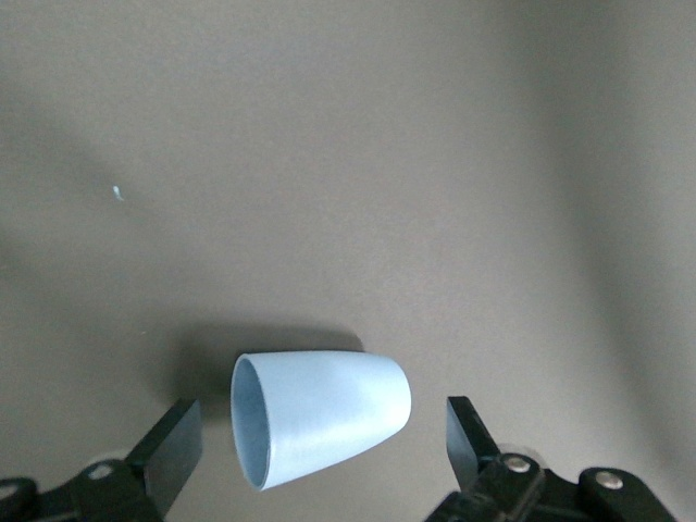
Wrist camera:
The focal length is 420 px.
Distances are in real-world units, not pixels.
spatial distance the point at <200, 34> to the point at <203, 301> ... 15.2 cm
spatial distance the cup @ <321, 413> to the point at <234, 468> ... 11.5 cm
spatial distance the point at <121, 146> to the point at <579, 110> ... 33.9 cm
spatial distance the point at <153, 194> to the point at <542, 285> ... 33.0 cm
camera proximity the cup @ <321, 413> vs the point at <579, 110> ... the cup @ <321, 413>
depth of the point at <203, 301> ... 26.3 cm
